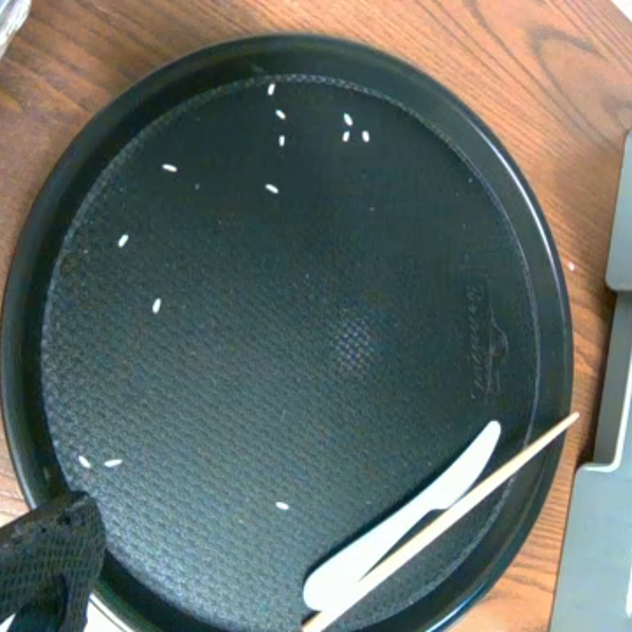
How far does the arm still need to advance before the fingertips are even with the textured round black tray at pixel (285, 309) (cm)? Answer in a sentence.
The textured round black tray at pixel (285, 309) lies ahead of the gripper tips, along the gripper axis, by 21.9 centimetres.

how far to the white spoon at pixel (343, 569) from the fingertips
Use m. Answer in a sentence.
Distance from the claw tips to the white spoon at pixel (343, 569) is estimated at 0.255 metres.

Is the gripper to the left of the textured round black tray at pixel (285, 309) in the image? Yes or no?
no

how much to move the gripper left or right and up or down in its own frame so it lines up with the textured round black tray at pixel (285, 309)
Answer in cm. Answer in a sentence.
The sideways and vertical offset from the gripper's axis to the textured round black tray at pixel (285, 309) is 4.9 centimetres left and 6.5 centimetres down.

